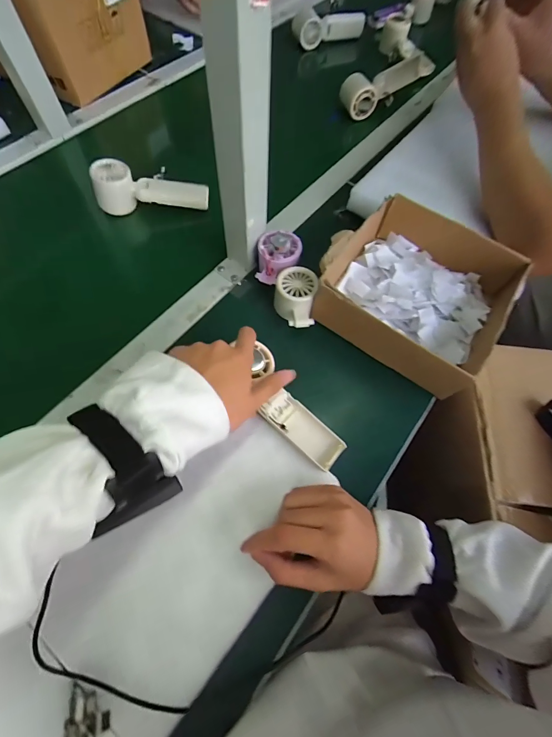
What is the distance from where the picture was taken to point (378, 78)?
61.7 cm

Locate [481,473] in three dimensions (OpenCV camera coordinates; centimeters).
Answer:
(23.7, 12.1, 38.6)

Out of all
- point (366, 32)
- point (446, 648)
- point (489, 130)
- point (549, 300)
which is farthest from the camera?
point (366, 32)

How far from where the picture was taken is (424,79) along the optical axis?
2.225 feet

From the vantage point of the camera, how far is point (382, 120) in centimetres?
65.0

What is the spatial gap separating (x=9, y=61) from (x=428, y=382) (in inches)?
28.66

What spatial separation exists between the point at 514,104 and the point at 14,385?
98.8cm

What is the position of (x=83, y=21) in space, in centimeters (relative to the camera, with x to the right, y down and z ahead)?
(-31.8, -57.4, 55.4)

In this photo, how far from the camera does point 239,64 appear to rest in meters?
0.270

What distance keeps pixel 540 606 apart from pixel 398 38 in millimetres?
977

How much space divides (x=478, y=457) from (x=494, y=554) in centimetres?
11.7

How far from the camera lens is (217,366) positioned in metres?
0.291

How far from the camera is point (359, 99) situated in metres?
0.607

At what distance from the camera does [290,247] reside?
441mm

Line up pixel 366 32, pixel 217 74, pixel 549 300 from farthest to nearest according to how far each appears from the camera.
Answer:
pixel 366 32, pixel 549 300, pixel 217 74

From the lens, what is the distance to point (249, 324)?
44.7cm

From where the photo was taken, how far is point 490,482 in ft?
1.256

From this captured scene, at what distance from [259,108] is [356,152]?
1.156 feet

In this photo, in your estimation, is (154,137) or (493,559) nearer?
(493,559)

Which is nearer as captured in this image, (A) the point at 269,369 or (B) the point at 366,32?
(A) the point at 269,369

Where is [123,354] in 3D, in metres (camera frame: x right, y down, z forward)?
(-0.190, -0.017, 0.417)

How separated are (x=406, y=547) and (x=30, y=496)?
0.290 meters

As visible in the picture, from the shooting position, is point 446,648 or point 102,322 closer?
point 446,648
